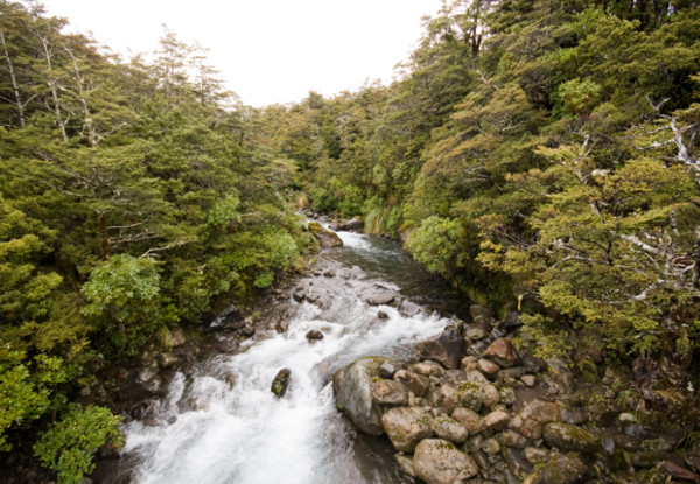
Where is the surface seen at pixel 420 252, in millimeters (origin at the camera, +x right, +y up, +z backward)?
(3616, -538, -13695)

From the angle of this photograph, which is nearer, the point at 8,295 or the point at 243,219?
the point at 8,295

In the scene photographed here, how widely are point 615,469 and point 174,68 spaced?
2564 cm

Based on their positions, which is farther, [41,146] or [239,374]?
[239,374]

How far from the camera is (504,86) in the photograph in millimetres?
12086

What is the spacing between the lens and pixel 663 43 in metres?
7.67

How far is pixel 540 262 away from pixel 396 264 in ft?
37.9

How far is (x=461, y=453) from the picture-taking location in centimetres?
602

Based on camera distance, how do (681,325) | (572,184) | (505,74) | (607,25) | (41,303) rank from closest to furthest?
(681,325) < (41,303) < (572,184) < (607,25) < (505,74)

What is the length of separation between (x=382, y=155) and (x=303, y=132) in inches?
929

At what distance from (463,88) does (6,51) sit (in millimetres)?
23118

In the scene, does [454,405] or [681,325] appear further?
[454,405]

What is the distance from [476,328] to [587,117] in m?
8.17

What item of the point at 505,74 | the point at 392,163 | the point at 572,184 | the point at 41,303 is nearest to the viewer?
the point at 41,303

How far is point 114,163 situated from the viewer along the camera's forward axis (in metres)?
6.85

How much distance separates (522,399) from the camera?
718cm

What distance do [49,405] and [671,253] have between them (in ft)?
42.6

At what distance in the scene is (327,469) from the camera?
639 cm

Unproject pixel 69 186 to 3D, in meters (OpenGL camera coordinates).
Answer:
(-8.04, 1.60, -7.66)

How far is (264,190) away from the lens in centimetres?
1538

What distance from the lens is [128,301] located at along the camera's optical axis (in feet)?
26.2

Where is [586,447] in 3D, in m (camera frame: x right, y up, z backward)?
(5.09, -4.43, -5.76)

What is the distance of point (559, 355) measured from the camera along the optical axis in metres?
7.35
